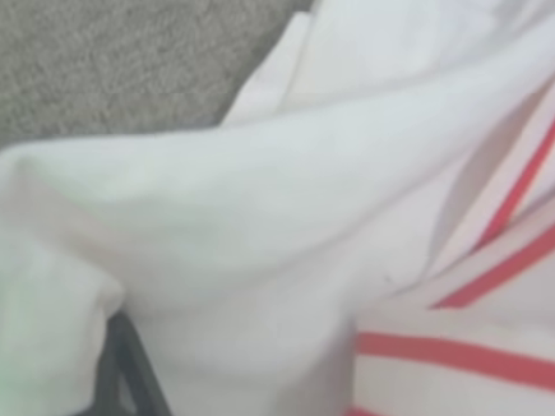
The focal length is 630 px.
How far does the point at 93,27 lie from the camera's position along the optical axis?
98 millimetres

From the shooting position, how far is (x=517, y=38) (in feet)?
0.382

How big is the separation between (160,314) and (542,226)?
6.3 cm

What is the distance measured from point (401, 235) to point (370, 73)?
27 millimetres

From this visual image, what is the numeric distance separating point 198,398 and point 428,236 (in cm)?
4.7

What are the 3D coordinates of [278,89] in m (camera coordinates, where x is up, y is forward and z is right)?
(0.019, 0.107, 0.000)

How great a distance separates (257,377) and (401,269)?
0.030 m

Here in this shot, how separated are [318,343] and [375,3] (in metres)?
0.057

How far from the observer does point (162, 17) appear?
103 millimetres

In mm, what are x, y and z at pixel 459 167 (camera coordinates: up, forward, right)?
(6, 117, 29)

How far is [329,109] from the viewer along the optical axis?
3.94 inches

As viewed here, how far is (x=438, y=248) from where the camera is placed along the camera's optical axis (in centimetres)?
11.3

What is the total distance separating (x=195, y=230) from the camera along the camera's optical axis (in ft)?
0.296

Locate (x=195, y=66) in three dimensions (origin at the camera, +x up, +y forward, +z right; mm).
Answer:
(23, 104, -13)

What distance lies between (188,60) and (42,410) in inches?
2.36

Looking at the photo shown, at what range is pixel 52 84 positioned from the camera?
0.094m

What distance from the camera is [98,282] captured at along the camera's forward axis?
8.2cm

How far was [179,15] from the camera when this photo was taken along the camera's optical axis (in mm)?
105
